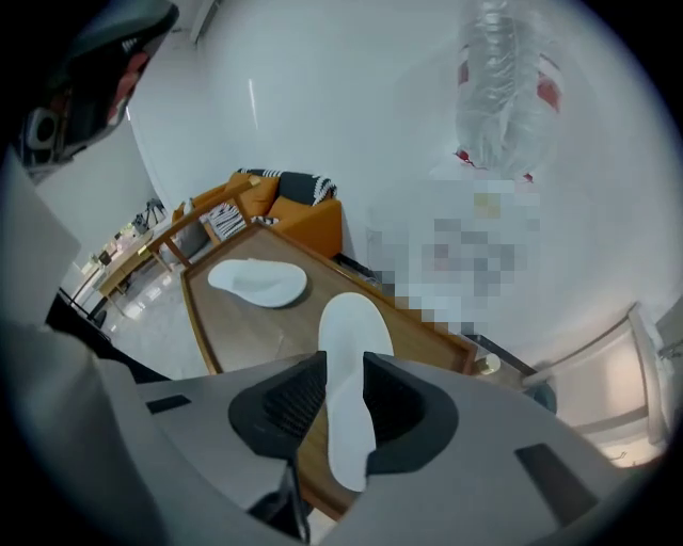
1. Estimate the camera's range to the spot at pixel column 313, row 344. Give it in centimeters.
23.6 centimeters
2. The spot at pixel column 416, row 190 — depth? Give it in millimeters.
591 millimeters
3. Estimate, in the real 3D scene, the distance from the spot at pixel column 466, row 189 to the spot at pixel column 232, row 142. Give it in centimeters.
226.3 centimeters
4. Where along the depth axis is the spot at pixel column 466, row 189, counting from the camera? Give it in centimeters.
26.0 centimeters
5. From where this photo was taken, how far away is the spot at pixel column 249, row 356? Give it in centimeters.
22.4 centimeters
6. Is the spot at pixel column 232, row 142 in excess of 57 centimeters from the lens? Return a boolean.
True
